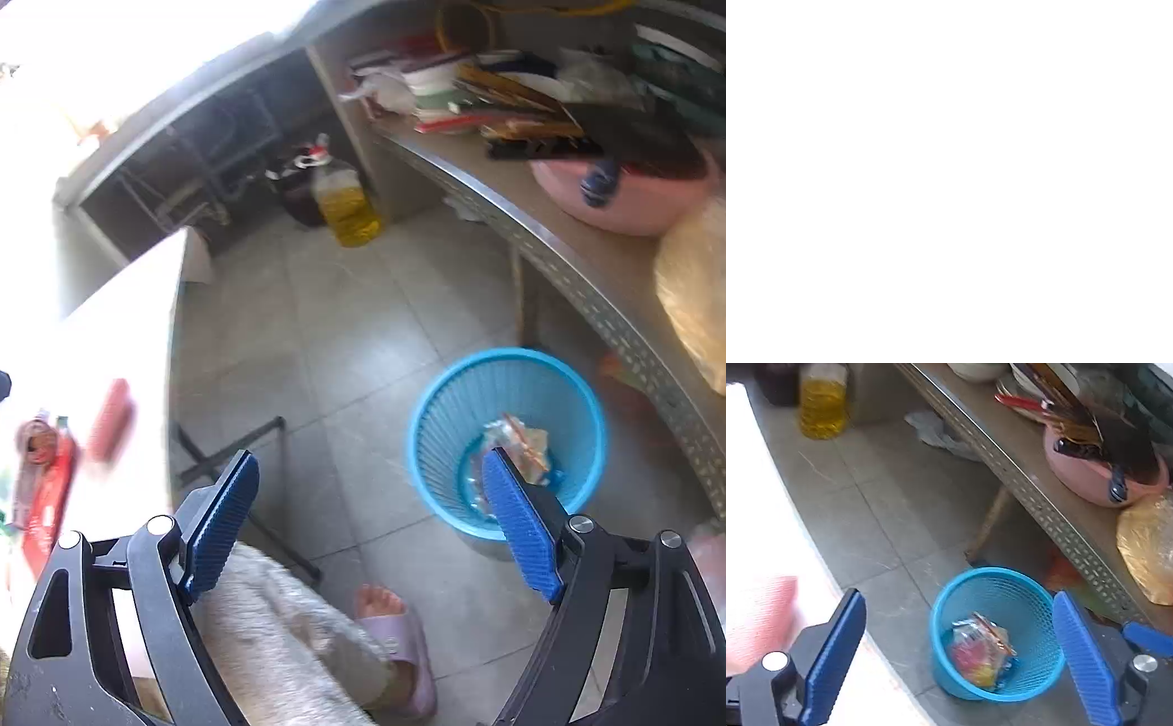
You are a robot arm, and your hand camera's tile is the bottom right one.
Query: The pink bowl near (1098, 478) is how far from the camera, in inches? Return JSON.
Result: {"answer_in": 19.6}
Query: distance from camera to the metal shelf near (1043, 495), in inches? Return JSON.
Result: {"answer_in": 22.1}
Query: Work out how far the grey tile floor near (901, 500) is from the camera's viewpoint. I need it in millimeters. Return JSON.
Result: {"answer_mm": 967}
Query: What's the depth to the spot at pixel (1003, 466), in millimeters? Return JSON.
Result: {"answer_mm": 617}
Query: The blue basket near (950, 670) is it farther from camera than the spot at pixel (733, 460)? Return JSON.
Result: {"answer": true}
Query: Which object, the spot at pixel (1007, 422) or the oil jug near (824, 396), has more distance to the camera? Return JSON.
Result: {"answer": "oil jug near (824, 396)"}
